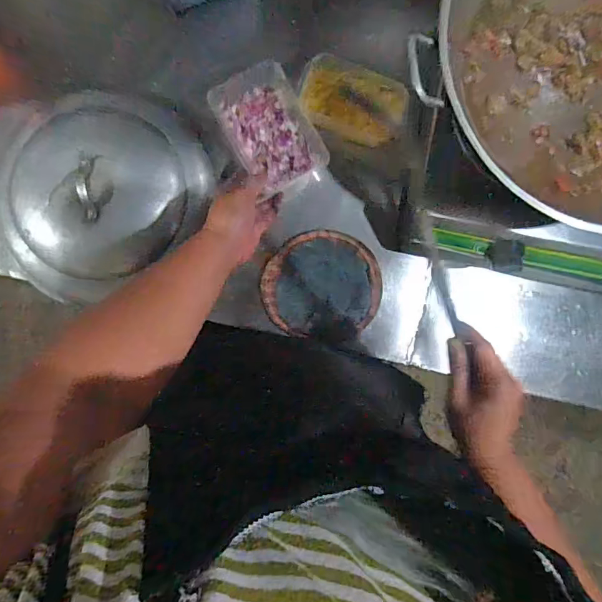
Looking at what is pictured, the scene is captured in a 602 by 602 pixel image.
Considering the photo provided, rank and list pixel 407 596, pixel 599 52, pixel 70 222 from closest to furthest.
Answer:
pixel 407 596, pixel 599 52, pixel 70 222

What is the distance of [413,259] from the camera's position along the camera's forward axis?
2.237ft

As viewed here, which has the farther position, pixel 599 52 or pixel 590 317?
pixel 590 317

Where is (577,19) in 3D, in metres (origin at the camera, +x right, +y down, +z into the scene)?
(0.334, -0.339, 0.502)

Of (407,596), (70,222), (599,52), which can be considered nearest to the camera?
(407,596)

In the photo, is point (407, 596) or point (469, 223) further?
point (469, 223)

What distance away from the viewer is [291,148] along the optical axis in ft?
2.14

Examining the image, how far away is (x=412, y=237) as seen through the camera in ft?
2.21

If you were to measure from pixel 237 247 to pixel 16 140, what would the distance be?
0.42m

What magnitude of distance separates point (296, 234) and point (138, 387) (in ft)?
1.23

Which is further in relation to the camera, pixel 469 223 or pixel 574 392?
pixel 574 392

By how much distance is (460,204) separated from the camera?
0.63m

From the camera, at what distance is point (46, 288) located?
0.66 m

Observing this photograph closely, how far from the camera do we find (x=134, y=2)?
2.116 feet

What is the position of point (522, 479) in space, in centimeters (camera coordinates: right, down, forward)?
(21.7, 17.3, 43.3)

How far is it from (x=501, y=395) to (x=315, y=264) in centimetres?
33.3

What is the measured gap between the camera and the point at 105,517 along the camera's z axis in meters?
0.20

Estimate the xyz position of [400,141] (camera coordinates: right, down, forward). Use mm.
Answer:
(148, -236, 635)

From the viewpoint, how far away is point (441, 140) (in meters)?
0.61

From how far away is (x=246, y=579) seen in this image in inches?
7.04

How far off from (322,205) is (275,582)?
572 millimetres

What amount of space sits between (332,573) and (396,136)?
0.59 metres

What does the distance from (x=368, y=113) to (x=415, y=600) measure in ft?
1.96
